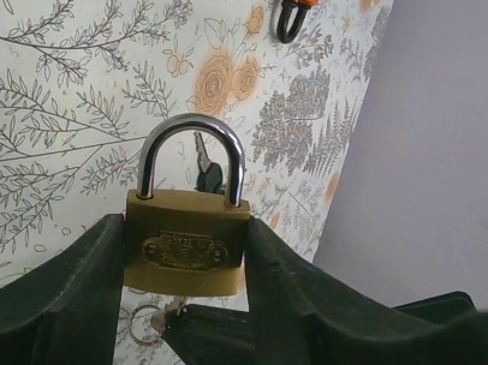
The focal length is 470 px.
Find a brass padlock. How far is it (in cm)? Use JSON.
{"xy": [185, 235], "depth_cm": 13.9}
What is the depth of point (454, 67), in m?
0.565
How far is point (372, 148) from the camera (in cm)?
62.5
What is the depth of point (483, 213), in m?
0.567
